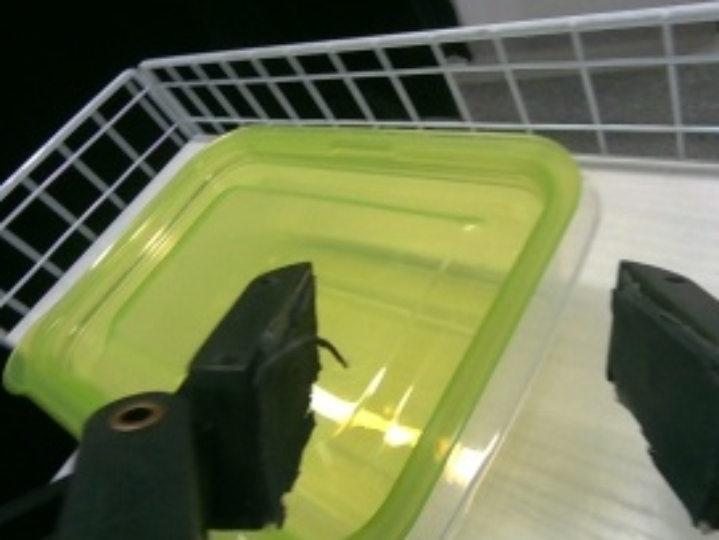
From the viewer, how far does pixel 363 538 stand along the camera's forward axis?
0.312 ft

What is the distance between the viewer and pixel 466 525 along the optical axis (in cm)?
13.6

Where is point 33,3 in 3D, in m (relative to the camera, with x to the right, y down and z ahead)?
(-0.570, -0.467, 1.067)

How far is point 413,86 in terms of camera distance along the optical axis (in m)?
1.540

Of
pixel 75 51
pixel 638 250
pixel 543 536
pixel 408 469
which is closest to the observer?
pixel 408 469

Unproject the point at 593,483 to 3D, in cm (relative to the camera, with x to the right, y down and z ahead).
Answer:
(5.4, 4.9, 12.8)

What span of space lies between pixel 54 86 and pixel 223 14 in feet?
1.316

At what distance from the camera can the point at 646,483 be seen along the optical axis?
0.123 metres

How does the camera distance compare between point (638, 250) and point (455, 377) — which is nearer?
point (455, 377)

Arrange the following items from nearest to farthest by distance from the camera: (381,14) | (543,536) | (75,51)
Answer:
1. (543,536)
2. (75,51)
3. (381,14)

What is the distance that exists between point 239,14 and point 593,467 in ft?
4.621

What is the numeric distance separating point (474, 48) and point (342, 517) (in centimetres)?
188.9

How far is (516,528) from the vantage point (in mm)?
130

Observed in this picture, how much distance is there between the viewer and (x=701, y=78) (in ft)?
4.441

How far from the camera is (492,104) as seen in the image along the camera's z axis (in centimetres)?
165.5

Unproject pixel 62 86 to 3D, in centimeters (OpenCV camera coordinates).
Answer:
(-55.6, -34.6, 113.8)

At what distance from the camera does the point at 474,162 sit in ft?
0.495

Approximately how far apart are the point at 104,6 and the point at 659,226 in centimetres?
124.7

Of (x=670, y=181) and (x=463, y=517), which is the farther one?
(x=670, y=181)

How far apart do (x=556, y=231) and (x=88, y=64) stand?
1.247m

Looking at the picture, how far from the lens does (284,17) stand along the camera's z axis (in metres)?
1.406

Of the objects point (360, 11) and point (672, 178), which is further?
point (360, 11)
